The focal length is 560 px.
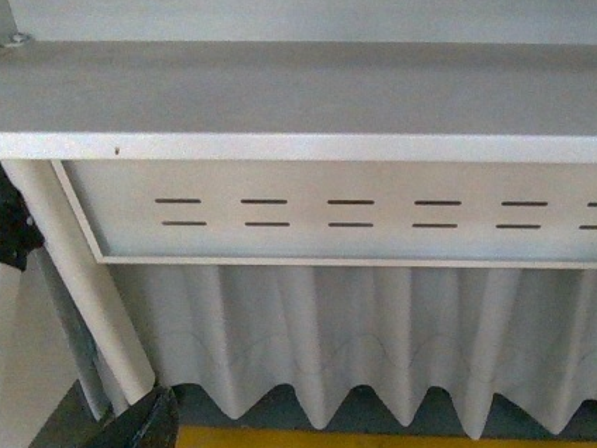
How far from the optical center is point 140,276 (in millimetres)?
717

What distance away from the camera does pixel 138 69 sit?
50.4 cm

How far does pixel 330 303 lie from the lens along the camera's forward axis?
2.325 ft

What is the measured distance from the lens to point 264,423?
86.3cm

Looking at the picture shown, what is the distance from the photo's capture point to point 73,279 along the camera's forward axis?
24.14 inches

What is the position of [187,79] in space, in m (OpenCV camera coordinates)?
(-0.091, -0.119, 0.488)

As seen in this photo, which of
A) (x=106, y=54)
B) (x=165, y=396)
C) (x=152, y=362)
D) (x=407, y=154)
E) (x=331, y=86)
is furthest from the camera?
(x=152, y=362)

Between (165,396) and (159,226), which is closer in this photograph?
(165,396)

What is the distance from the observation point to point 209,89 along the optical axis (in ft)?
1.534

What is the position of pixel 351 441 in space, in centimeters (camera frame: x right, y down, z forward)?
(8.2, 34.0, 85.1)

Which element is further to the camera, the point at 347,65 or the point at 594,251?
the point at 594,251

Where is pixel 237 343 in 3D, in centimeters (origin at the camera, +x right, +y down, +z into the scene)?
(-8.0, 15.7, 74.0)

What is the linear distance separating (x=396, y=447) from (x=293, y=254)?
1.355 feet

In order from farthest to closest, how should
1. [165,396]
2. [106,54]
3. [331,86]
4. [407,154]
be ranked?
[106,54], [331,86], [407,154], [165,396]

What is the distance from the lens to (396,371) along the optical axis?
2.306 ft

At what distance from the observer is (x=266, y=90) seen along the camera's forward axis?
0.462m

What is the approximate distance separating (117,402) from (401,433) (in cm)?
42.0

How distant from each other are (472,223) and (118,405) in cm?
52.4

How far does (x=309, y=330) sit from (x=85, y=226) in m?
0.287

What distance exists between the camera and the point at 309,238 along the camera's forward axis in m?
0.601

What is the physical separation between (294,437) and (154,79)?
604mm

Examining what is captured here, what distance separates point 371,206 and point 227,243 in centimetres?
15.8

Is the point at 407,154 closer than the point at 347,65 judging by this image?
Yes
